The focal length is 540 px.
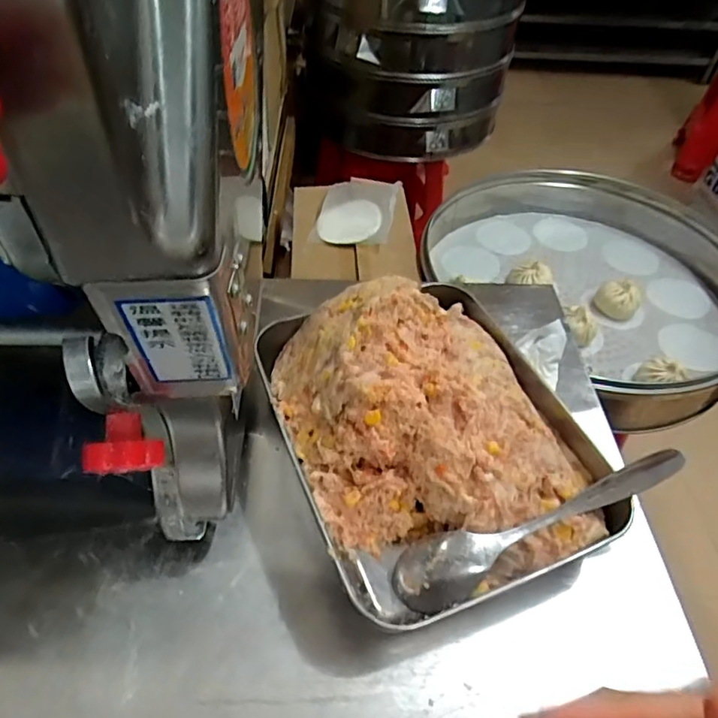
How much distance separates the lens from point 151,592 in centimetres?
34.6

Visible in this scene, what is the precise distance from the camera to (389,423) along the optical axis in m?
0.348

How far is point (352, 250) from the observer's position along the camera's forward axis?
841mm

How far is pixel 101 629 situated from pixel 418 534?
0.206 m

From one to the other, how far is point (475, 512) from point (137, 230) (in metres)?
0.261

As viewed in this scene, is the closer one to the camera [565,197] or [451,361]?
[451,361]

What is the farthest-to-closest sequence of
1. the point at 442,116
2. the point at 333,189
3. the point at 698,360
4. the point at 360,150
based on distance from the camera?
the point at 360,150 → the point at 442,116 → the point at 333,189 → the point at 698,360

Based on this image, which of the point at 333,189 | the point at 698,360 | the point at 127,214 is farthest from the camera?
the point at 333,189

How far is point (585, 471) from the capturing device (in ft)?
1.243

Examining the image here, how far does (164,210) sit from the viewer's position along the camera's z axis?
0.174 m

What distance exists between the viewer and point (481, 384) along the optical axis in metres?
0.389

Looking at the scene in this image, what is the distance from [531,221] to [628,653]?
863 millimetres

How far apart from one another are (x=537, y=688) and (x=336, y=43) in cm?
144.8

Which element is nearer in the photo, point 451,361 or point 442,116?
point 451,361

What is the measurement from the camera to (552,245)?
0.998 meters

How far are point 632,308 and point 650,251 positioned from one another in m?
0.206

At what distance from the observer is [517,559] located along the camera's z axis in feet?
1.109

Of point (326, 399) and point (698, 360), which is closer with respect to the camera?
point (326, 399)

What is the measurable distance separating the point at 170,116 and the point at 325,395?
8.63 inches

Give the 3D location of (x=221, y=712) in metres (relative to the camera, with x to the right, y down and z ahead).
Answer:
(-0.077, 0.200, 0.306)

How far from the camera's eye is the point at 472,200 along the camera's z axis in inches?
40.39

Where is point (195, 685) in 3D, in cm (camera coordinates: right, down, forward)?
(-9.5, 18.9, 31.4)

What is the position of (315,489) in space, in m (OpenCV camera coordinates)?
(-0.029, 0.086, 0.357)
